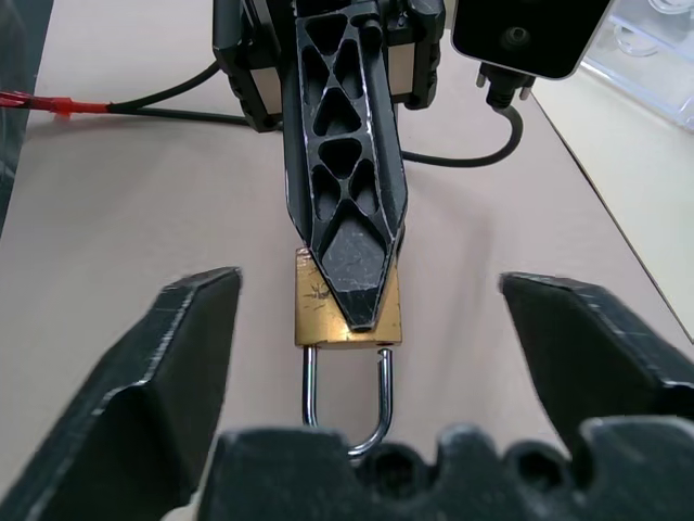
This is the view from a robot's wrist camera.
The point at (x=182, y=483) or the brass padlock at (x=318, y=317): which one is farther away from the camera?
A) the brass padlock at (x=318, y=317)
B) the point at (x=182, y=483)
A
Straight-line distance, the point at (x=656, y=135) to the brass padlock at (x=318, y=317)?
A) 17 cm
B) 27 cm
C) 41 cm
C
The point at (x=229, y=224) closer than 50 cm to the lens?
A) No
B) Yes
B
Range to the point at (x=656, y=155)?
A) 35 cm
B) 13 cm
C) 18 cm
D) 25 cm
A
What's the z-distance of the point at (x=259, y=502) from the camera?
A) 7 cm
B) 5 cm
B
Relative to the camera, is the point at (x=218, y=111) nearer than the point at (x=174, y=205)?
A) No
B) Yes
A
